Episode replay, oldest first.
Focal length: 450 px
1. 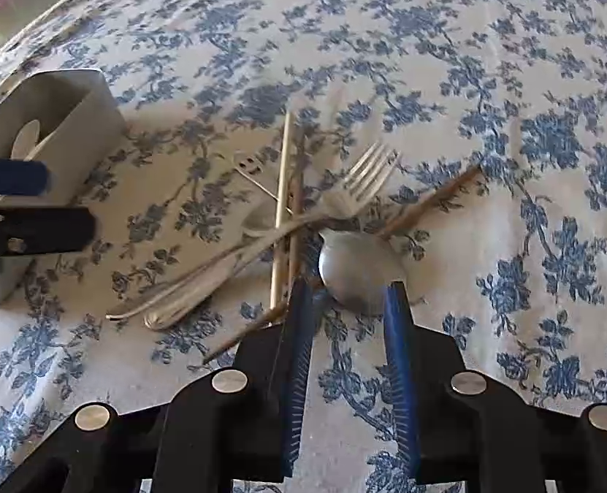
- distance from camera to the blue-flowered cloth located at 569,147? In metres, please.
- 0.280 m
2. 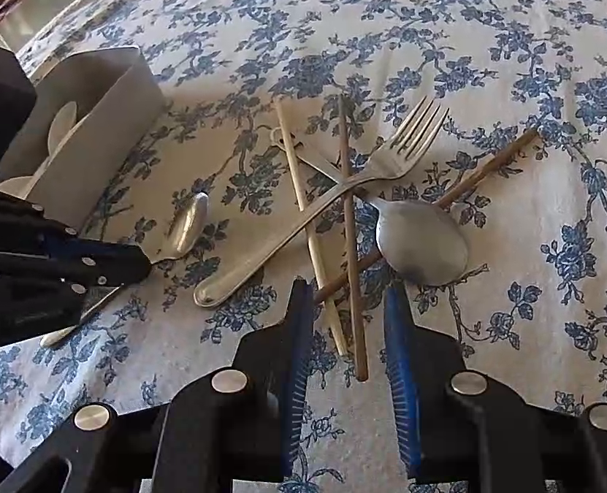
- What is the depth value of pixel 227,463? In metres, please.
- 0.069 m
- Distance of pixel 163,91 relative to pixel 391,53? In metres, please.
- 0.206 m
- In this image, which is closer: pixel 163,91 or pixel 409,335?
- pixel 409,335
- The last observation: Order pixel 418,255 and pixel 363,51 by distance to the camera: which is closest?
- pixel 418,255
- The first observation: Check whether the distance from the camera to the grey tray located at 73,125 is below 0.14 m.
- no
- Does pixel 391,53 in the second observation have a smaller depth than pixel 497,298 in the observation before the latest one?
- no
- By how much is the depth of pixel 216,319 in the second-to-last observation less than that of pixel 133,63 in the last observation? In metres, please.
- 0.100 m
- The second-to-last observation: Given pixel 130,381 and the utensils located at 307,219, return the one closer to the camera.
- pixel 130,381
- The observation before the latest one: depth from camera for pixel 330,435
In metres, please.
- 0.198 m
